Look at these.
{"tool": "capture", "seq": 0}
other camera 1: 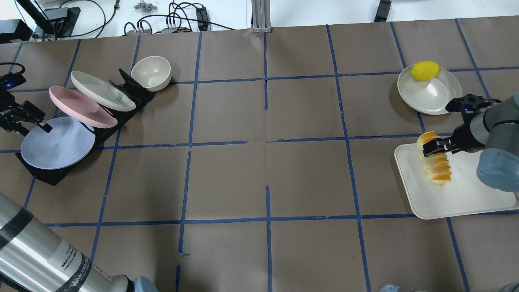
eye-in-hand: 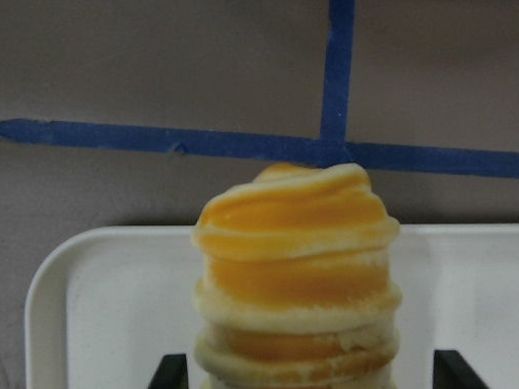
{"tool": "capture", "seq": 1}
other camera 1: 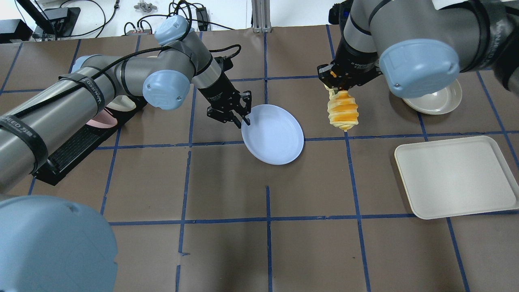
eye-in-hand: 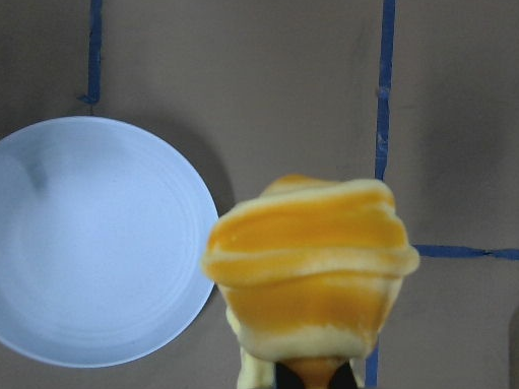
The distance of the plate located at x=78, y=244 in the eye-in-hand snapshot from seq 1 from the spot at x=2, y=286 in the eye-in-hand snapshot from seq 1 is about 7.4 cm.
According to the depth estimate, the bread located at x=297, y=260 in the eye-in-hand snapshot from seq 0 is 13.4 cm from the camera.
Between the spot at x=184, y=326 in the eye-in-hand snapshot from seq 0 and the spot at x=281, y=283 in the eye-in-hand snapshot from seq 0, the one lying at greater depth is the spot at x=184, y=326 in the eye-in-hand snapshot from seq 0.
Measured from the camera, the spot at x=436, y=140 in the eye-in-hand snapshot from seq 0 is 18.3 cm away.
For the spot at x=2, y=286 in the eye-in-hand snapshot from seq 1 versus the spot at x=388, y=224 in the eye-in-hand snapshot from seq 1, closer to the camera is the spot at x=388, y=224 in the eye-in-hand snapshot from seq 1.
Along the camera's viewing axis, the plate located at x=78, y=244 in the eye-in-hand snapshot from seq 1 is 40.6 cm out.
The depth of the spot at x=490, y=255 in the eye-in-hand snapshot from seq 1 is 39.5 cm.
